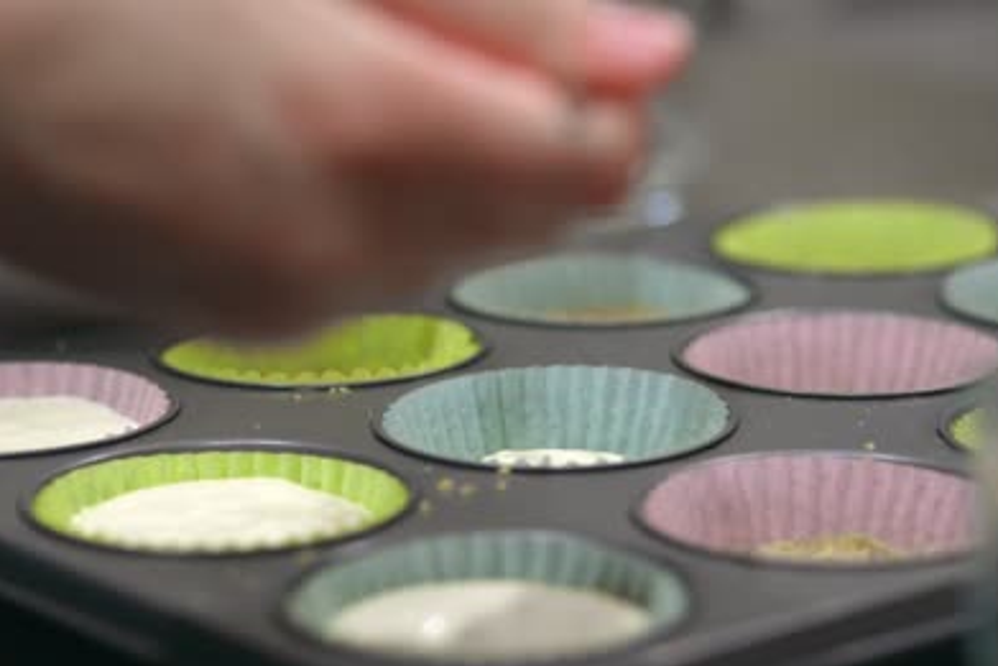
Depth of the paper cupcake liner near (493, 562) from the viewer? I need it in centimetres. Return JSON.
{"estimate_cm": 60.3}
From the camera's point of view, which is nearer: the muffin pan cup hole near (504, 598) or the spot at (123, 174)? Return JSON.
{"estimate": "spot at (123, 174)"}
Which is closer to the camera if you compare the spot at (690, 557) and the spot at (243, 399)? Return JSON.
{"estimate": "spot at (690, 557)"}
